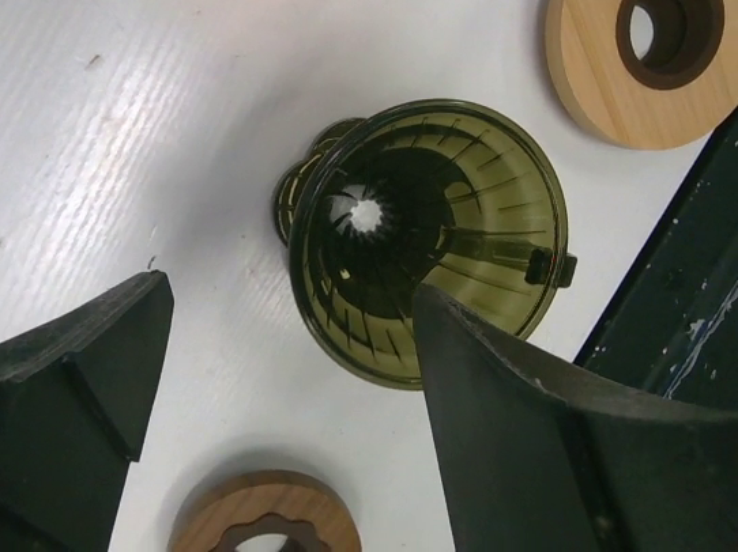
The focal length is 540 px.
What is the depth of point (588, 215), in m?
0.295
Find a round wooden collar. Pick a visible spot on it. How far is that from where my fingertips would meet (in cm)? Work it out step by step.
Where the fingertips would meet: pixel (291, 288), depth: about 15.0 cm
Round wooden collar: pixel (285, 503), depth: about 25.8 cm
Ahead = object depth - fingertip depth = 25.8 - 15.0 = 10.8 cm
Right of the fingertips: about -0.7 cm
Down from the fingertips: about 11.7 cm
Straight-line distance = sqrt(ahead^2 + right^2 + down^2) = sqrt(10.8^2 + (-0.7)^2 + 11.7^2) = 15.9 cm
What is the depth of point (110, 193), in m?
0.241
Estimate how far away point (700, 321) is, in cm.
32.3
